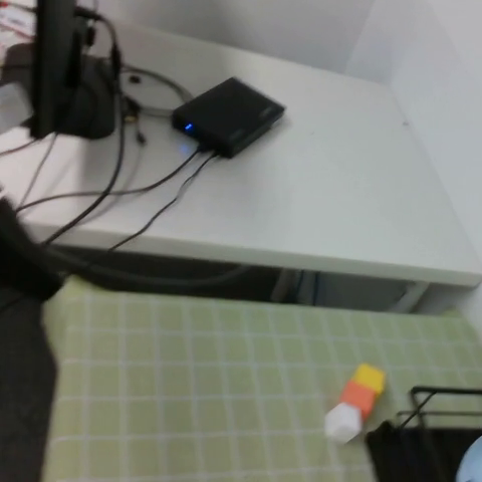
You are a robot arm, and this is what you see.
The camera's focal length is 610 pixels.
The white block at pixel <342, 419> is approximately 4.8 centimeters in width.
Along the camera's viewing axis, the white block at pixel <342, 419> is 70.7 centimeters out.
